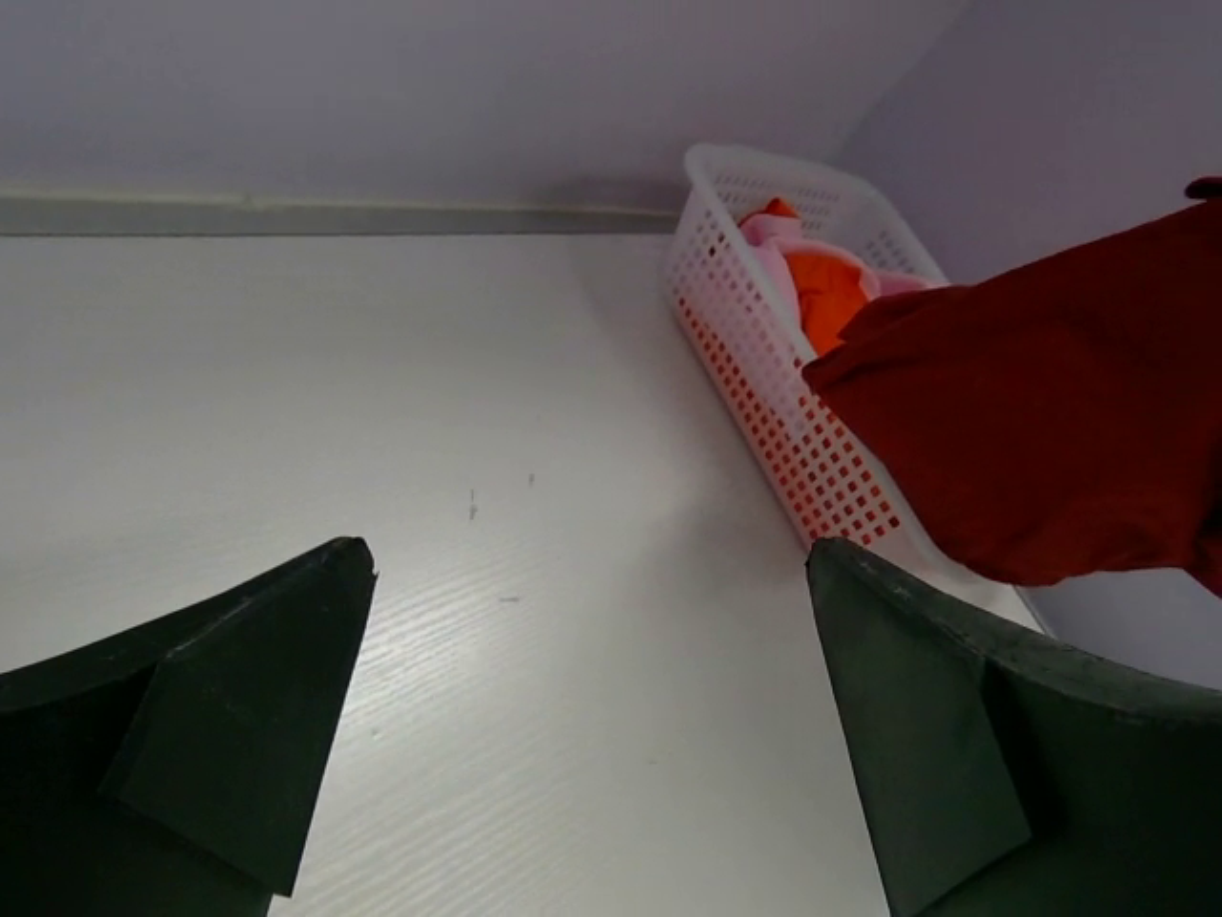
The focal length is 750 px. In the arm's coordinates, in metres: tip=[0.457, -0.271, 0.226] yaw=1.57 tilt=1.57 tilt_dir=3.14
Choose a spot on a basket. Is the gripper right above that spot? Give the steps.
Basket: at (833, 488)
Where the gripper would land: (330, 802)
Offset right in the picture ≈ 0.250 m
Offset up in the picture ≈ 0.204 m
Picture right, in the arm's axes = (cos(yaw), sin(yaw)) = (cos(1.57), sin(1.57)) = (0.001, 1.000)
Picture up, in the arm's axes = (-sin(yaw), cos(yaw)) = (-1.000, 0.001)
Move = offset right × picture right + offset up × picture up = 0.250 × (0.001, 1.000) + 0.204 × (-1.000, 0.001) = (-0.204, 0.250) m
Target = tip + move = (0.457, -0.271) + (-0.204, 0.250) = (0.253, -0.021) m
Length of the move = √((-0.204)² + 0.250²) = 0.323 m
Lined up (within 0.02 m)? 0.323 ≥ 0.02, so no
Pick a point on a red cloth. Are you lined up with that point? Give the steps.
Red cloth: at (1037, 405)
Where the gripper would land: (330, 802)
Offset right in the picture ≈ 0.237 m
Offset up in the picture ≈ 0.156 m
Picture right, in the arm's axes = (cos(yaw), sin(yaw)) = (cos(1.57), sin(1.57)) = (0.001, 1.000)
Picture up, in the arm's axes = (-sin(yaw), cos(yaw)) = (-1.000, 0.001)
Move = offset right × picture right + offset up × picture up = 0.237 × (0.001, 1.000) + 0.156 × (-1.000, 0.001) = (-0.156, 0.237) m
Target = tip + move = (0.457, -0.271) + (-0.156, 0.237) = (0.301, -0.034) m
Length of the move = √((-0.156)² + 0.237²) = 0.284 m
Lined up (within 0.02 m)? 0.284 ≥ 0.02, so no
